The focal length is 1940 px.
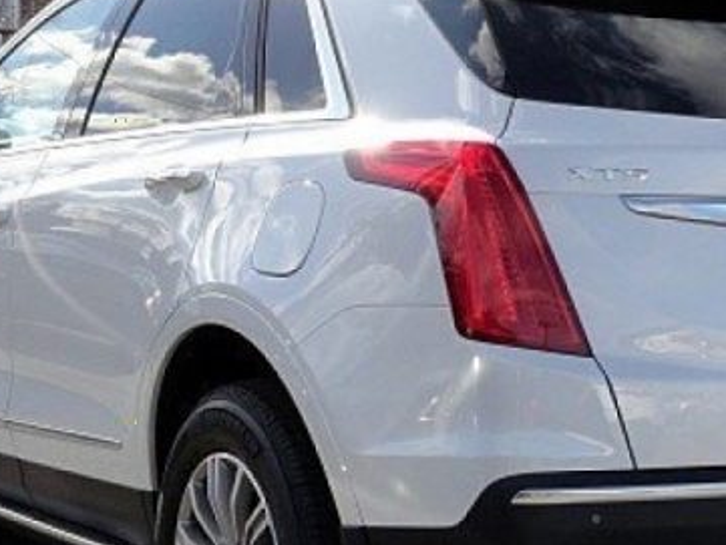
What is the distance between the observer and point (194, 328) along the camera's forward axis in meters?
4.24

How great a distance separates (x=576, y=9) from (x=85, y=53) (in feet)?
6.23

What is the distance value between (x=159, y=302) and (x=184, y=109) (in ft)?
1.82

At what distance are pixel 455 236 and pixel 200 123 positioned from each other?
1.17 m

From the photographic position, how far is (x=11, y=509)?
5340 mm

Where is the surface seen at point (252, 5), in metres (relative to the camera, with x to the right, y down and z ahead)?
(-0.26, -0.62, 4.58)

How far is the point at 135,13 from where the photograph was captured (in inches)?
202

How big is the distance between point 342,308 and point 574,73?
64 cm

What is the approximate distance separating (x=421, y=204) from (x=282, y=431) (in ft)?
1.95

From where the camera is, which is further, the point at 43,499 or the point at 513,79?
the point at 43,499

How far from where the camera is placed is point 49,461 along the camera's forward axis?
5069 mm

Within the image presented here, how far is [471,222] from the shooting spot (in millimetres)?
3551

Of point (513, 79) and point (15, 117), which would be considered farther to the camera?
point (15, 117)

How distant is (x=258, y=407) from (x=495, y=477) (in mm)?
689

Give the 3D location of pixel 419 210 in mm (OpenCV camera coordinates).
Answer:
(106, -117, 3638)

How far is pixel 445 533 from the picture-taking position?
354 centimetres

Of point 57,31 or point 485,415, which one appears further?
point 57,31

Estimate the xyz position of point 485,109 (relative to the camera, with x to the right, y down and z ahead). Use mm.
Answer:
(233, -309, 3681)

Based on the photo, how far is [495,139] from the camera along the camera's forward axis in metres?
3.61

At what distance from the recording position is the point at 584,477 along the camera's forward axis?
3.45 metres

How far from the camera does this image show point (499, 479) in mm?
3476
